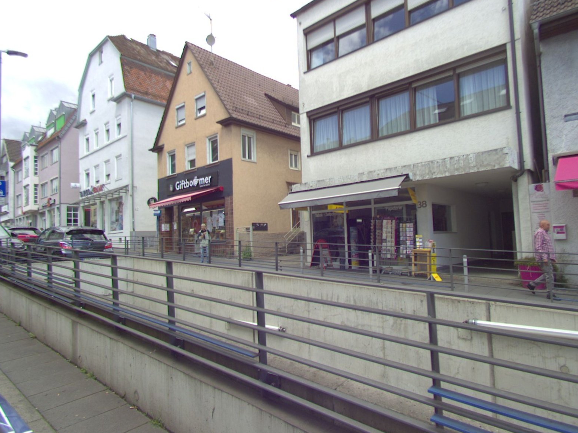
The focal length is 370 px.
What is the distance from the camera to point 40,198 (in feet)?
129

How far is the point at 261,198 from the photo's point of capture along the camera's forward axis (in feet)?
63.6

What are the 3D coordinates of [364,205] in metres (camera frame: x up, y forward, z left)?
(0.43, 15.24, -3.14)

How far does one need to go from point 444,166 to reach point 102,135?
2683cm

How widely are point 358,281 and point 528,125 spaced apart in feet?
20.3

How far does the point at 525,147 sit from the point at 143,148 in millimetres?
23751

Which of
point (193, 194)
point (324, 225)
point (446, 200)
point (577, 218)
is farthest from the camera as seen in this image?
point (193, 194)

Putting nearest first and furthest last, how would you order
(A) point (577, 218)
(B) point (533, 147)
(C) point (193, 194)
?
(A) point (577, 218) < (B) point (533, 147) < (C) point (193, 194)

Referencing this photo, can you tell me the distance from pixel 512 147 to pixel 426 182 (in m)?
2.58

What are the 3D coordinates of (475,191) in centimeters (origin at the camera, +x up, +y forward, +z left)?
(95, 1446, -730)

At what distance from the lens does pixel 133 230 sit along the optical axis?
83.3 ft

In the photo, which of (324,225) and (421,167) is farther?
(324,225)

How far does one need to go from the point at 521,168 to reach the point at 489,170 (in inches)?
32.8

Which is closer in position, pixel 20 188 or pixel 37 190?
pixel 37 190

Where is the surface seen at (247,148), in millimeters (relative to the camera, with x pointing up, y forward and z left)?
(3391, 19125, 2145)

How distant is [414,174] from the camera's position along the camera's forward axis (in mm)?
10985

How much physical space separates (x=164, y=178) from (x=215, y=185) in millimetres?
5233

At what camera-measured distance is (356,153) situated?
1345 centimetres

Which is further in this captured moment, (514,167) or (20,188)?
(20,188)

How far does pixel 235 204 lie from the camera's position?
1807cm

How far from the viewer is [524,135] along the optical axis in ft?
32.5

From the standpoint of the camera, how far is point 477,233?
15029 mm

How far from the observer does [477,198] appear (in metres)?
15.4
